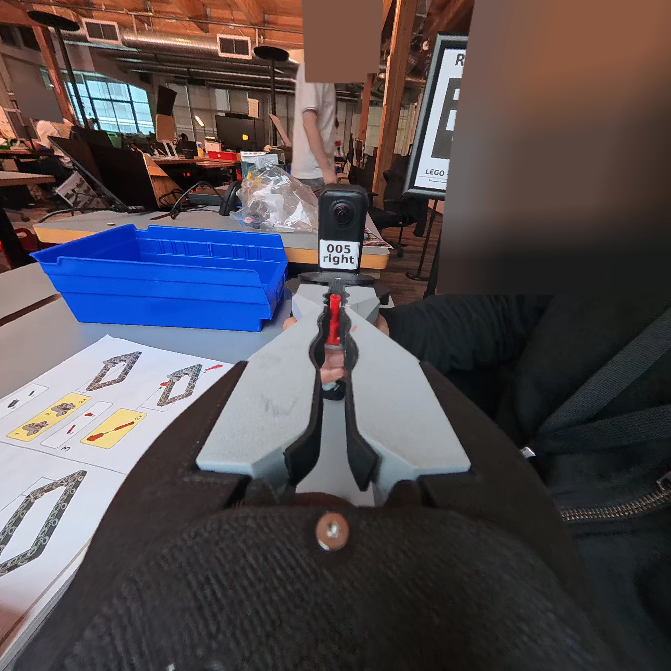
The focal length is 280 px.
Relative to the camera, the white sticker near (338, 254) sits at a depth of 28.5 cm.
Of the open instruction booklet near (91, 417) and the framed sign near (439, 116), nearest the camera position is the open instruction booklet.
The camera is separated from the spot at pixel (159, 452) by 6.7 cm.
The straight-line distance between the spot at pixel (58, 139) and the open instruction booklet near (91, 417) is 79.6 cm.
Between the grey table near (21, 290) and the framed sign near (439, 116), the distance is 89.2 cm.
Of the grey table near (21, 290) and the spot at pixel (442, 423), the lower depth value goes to the spot at pixel (442, 423).
